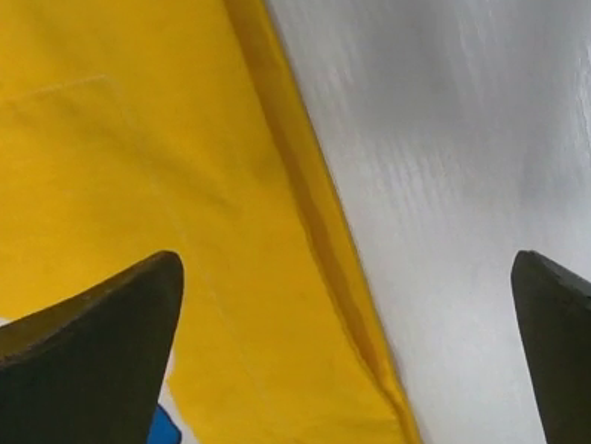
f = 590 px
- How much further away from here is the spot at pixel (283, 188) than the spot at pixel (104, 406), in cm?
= 6.0
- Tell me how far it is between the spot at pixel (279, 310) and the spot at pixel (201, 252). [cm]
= 3.2
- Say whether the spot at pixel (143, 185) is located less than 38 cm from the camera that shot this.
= Yep
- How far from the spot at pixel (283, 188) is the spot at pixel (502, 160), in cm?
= 6.2
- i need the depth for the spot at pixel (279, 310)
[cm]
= 19.8
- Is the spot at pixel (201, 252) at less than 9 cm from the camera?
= Nope
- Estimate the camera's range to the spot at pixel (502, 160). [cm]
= 15.1
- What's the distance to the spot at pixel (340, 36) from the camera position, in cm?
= 14.5
